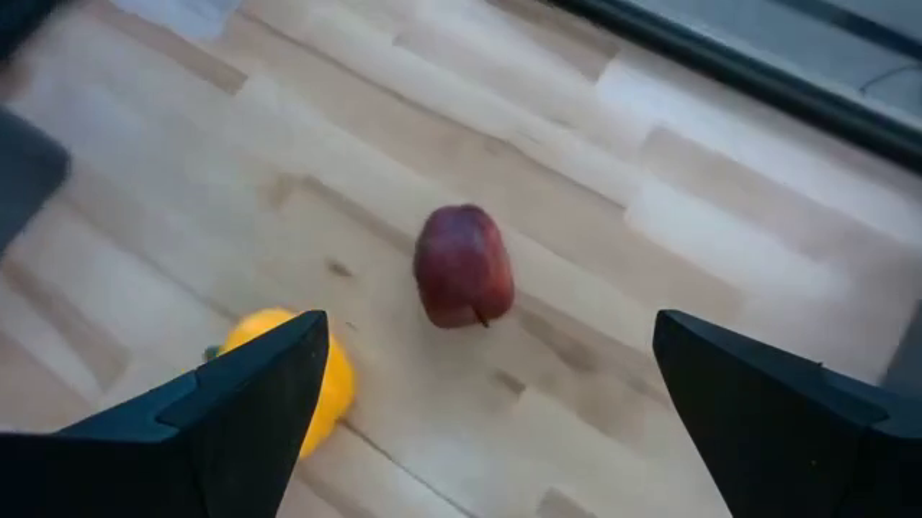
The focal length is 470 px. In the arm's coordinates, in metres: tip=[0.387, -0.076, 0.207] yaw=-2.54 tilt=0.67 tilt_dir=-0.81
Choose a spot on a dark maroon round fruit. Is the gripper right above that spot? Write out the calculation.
Dark maroon round fruit: pixel (464, 266)
Where the gripper would land: (513, 382)
Error right in the picture ≈ -0.024 m
Error up in the picture ≈ 0.062 m
Picture right, in the arm's axes = (cos(yaw), sin(yaw)) = (cos(-2.54), sin(-2.54)) = (-0.824, -0.566)
Picture up, in the arm's axes = (-sin(yaw), cos(yaw)) = (0.566, -0.824)
Move = error right · picture right + error up · picture up = -0.024 · (-0.824, -0.566) + 0.062 · (0.566, -0.824) = (0.055, -0.038) m
Target = tip + move = (0.387, -0.076) + (0.055, -0.038) = (0.442, -0.114) m
Length of the move = √(0.055² + (-0.038)²) = 0.067 m
Lined up (within 0.02 m)? 0.067 ≥ 0.02, so no
